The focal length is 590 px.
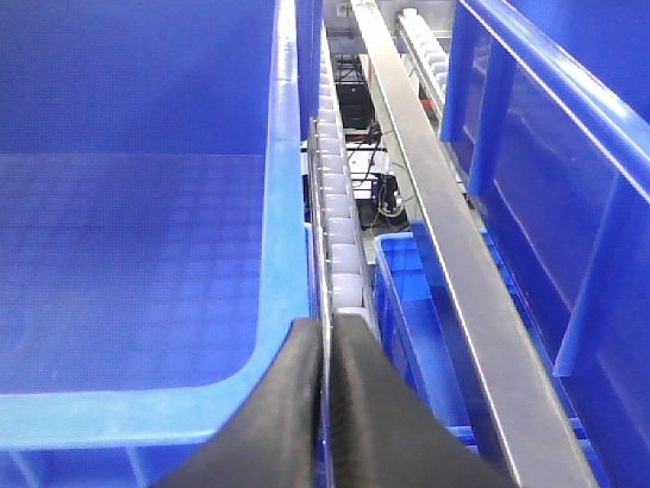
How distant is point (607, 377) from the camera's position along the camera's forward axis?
31.3 centimetres

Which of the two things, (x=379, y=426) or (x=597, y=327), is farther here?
(x=597, y=327)

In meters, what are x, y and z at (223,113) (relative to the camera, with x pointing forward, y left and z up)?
(0.528, 0.092, 0.118)

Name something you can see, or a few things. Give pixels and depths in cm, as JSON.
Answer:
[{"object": "steel rail", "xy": [438, 223], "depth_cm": 43.4}, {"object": "open blue bin", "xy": [281, 163], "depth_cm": 25.0}]

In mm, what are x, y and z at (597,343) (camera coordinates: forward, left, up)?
(321, -146, -53)

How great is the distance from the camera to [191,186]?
515mm

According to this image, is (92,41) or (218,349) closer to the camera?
(218,349)

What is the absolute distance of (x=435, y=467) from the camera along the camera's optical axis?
0.07 meters

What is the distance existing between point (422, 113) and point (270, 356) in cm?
46.4

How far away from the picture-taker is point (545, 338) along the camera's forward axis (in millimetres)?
391

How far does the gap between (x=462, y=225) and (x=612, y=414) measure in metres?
0.17

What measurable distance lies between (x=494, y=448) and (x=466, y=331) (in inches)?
2.65

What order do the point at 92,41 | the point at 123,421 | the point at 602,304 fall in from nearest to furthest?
the point at 123,421
the point at 602,304
the point at 92,41

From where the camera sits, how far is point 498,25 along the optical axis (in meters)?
0.38

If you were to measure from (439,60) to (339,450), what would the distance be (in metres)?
0.82

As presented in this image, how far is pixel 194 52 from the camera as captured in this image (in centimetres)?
49.0

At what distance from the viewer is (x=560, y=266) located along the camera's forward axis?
0.37 metres

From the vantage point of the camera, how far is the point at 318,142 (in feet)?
2.03
